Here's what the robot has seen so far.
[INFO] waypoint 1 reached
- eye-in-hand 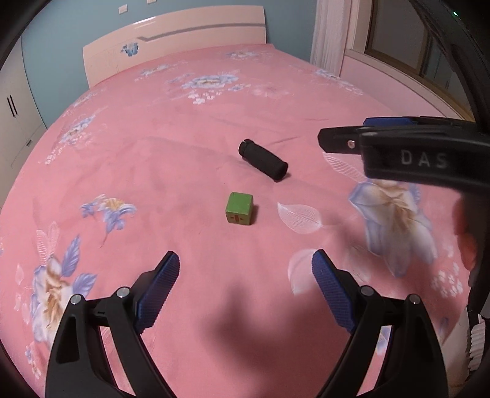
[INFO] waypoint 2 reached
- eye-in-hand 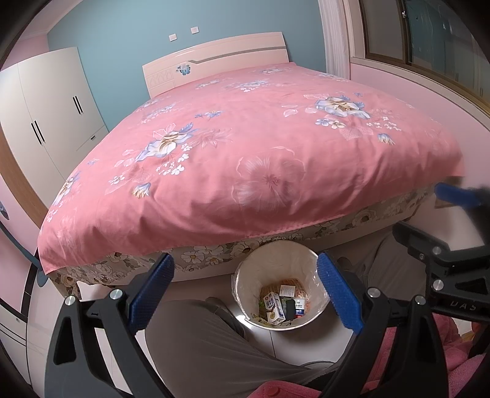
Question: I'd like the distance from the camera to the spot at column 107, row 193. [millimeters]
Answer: 383 millimeters

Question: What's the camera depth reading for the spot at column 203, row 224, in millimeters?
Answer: 367 millimeters

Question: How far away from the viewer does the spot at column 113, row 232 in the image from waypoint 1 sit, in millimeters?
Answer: 222 millimeters

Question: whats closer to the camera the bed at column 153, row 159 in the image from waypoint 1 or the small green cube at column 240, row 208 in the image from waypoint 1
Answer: the small green cube

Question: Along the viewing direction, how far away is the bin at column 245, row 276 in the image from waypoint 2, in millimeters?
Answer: 495 millimeters

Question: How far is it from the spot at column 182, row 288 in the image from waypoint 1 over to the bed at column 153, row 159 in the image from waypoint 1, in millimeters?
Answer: 244 millimeters

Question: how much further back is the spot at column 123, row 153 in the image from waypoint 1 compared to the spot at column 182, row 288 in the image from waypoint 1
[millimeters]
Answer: 147 millimeters

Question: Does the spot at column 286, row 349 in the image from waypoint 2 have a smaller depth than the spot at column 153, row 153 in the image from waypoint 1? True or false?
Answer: false

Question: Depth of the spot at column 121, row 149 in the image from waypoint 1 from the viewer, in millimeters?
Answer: 346 millimeters

